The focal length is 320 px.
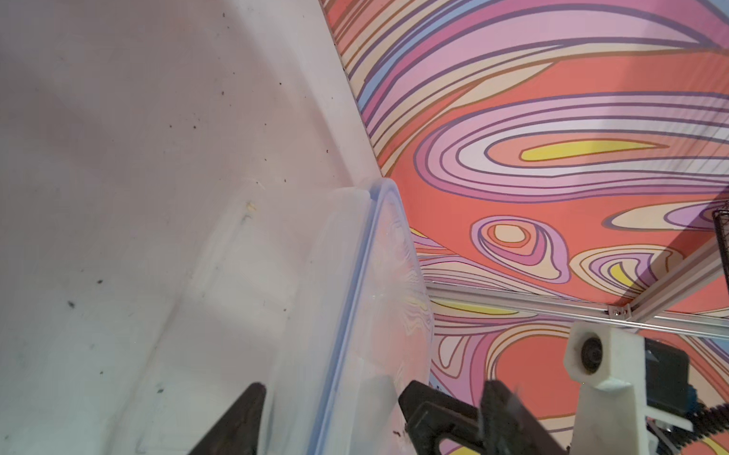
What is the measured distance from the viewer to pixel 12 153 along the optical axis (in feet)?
0.310

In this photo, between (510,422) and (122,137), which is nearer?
(510,422)

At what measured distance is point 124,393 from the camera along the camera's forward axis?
12.9 cm

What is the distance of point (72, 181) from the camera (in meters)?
0.108

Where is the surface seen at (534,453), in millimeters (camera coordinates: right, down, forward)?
(36, 45, 67)

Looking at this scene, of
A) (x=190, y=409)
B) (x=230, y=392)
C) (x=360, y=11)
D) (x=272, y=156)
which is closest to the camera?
(x=190, y=409)

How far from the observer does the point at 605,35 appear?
26.2cm

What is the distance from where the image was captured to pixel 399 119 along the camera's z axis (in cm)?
38.6

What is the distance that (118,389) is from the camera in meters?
0.127

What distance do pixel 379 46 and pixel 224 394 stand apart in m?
0.301

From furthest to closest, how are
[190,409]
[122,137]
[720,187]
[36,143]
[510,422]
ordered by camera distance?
1. [720,187]
2. [190,409]
3. [122,137]
4. [36,143]
5. [510,422]

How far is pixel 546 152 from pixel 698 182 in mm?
185

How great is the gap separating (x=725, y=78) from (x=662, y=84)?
4.6cm

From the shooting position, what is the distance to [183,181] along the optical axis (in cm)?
14.6

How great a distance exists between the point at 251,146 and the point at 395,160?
0.292 meters

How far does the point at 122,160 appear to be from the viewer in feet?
0.400

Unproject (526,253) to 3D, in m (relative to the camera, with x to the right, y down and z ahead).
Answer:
(0.310, 0.046, 0.596)

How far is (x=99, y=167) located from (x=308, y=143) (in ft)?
0.475

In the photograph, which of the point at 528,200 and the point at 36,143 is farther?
the point at 528,200

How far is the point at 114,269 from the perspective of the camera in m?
0.122

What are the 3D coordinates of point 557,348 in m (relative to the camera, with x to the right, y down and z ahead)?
(0.427, 0.250, 0.690)

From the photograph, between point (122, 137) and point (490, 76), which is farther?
point (490, 76)

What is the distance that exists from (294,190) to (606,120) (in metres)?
0.337
